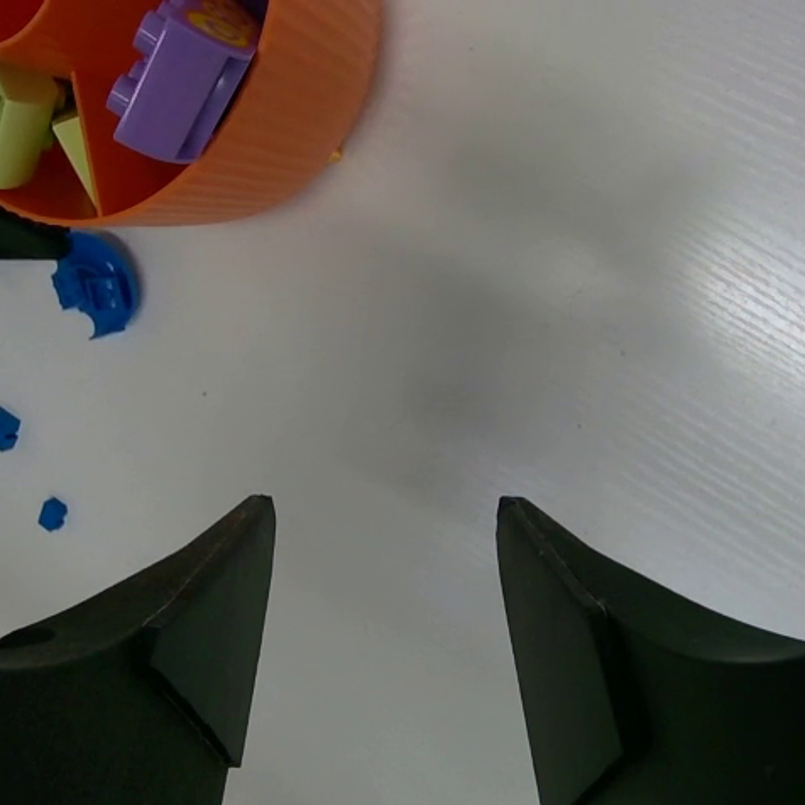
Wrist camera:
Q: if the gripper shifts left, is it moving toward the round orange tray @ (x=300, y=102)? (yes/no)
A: Yes
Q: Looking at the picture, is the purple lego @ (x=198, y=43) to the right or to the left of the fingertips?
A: left
